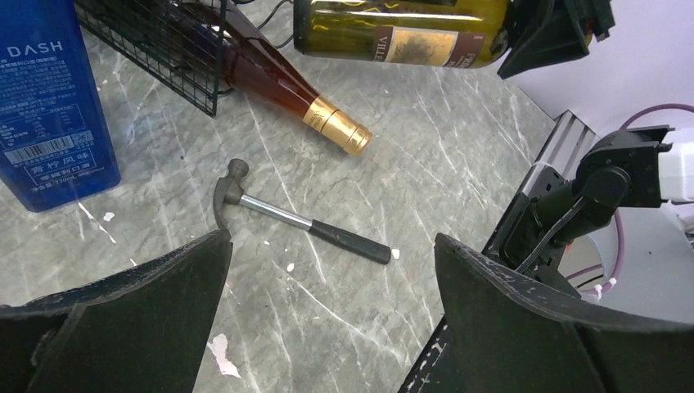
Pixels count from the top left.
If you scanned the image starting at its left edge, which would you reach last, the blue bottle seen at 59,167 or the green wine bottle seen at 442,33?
the green wine bottle

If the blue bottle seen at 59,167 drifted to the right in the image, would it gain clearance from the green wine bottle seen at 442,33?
no

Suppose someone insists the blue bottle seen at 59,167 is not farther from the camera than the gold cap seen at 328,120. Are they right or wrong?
right

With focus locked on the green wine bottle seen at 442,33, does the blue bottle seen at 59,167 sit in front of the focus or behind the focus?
in front of the focus

